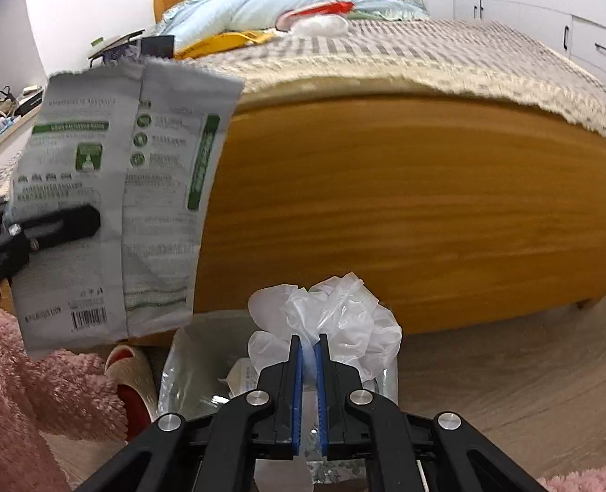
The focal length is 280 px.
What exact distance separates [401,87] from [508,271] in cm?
25.9

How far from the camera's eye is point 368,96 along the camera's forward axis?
0.533 feet

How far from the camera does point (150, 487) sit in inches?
1.50

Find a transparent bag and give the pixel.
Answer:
(182,374)

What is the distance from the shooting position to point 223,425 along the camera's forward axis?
0.203ft

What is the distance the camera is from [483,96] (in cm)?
14.6

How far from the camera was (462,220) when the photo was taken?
0.737 feet

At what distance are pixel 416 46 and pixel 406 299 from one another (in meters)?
0.264

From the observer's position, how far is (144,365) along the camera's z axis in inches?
17.81

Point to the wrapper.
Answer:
(127, 196)

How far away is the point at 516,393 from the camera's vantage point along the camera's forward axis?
1.064ft

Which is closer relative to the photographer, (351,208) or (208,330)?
(351,208)

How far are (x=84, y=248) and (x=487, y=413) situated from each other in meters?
0.517

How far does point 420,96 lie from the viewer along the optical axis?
15.8cm

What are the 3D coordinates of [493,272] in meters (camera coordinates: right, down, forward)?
(0.223, 0.027, 0.278)

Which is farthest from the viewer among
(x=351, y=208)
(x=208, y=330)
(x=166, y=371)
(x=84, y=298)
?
(x=208, y=330)

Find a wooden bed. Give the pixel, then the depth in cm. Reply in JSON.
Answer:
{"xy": [403, 204], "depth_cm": 21.6}

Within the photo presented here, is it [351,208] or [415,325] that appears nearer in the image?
[351,208]

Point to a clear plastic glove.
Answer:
(335, 320)

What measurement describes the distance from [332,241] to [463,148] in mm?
134

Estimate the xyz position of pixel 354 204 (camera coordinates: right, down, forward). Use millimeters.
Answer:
(40, -32, 217)
